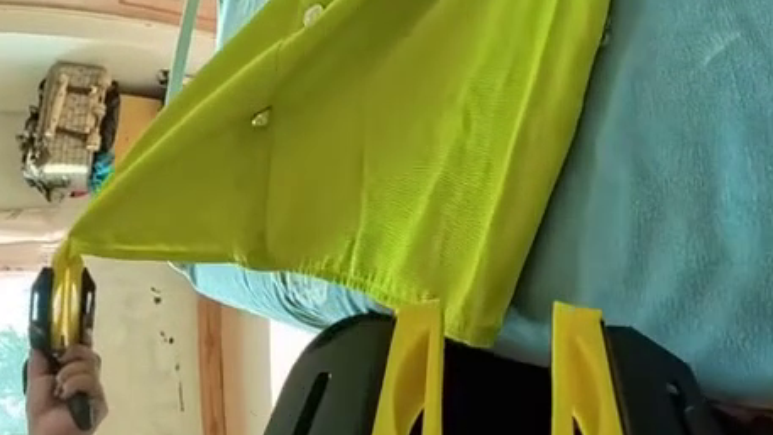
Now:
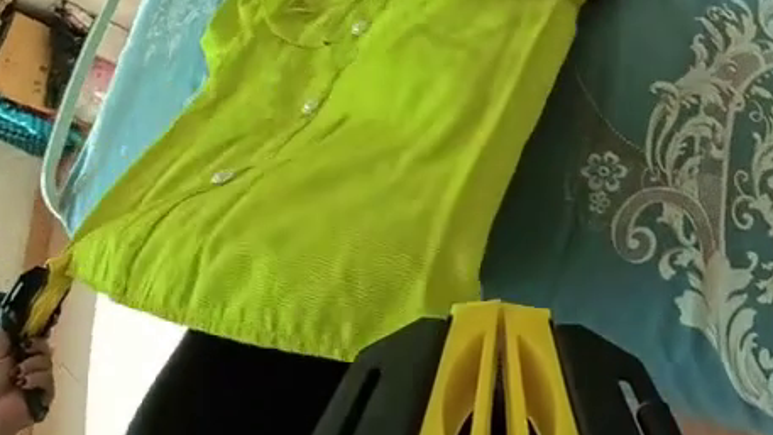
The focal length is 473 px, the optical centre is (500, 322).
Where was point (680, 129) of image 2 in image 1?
out of view
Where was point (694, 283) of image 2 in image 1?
out of view
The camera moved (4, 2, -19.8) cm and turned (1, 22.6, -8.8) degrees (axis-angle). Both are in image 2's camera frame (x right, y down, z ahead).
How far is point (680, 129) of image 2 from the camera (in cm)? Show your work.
In image 1: out of view, so can't triangulate
Depth ≈ 32.4 cm
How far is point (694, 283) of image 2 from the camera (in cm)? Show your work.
In image 1: out of view, so can't triangulate
Depth ≈ 30.8 cm
